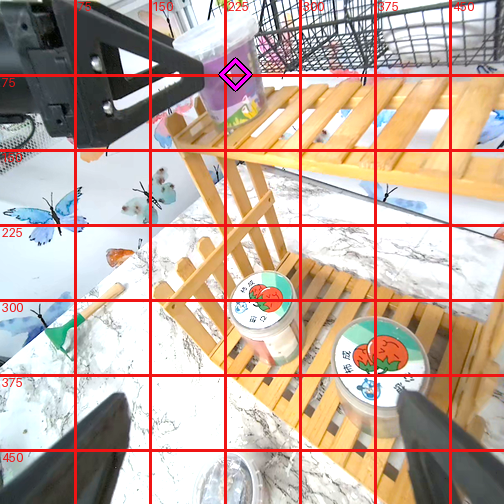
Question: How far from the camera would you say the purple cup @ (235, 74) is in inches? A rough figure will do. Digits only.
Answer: 9

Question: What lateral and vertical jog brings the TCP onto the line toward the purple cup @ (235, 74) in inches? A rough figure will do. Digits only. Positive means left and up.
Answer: 1, 4

